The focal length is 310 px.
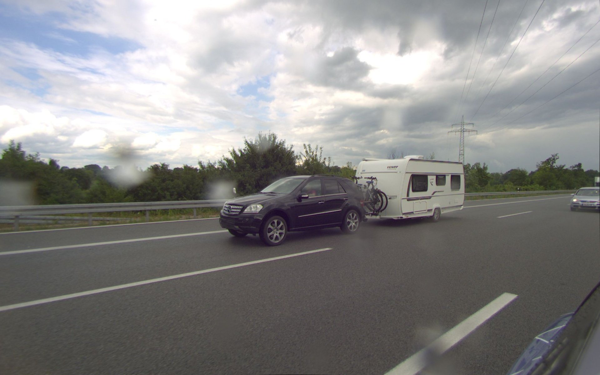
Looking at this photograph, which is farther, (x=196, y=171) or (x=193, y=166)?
(x=193, y=166)

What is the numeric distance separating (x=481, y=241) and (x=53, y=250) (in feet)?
33.5

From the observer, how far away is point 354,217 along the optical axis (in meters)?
9.47

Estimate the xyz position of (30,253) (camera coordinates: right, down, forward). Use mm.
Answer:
(-5623, 1419, 6579)

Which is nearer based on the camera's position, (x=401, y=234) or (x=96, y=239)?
(x=96, y=239)

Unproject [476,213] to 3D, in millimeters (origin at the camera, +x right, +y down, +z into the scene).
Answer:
(9442, 1487, 16251)

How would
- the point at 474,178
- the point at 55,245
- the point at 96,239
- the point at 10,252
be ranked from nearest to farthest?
the point at 10,252
the point at 55,245
the point at 96,239
the point at 474,178

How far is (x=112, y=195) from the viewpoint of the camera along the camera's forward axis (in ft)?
54.9

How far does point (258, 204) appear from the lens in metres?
7.78

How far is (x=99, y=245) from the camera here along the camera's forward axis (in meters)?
7.40

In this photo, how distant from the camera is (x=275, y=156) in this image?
78.2 ft

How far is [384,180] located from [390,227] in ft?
6.12

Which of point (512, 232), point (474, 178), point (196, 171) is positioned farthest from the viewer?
point (474, 178)

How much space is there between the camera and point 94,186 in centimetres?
2135

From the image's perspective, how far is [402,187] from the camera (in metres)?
11.2

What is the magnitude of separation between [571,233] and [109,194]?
20.0 m

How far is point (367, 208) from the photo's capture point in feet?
32.6

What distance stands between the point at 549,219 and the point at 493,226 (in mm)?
4481

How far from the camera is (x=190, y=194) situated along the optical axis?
19.1 m

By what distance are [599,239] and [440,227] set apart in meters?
4.02

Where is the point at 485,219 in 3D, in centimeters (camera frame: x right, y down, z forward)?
(826, 147, 1350)

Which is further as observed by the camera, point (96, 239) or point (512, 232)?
point (512, 232)

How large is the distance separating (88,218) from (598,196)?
27699 millimetres
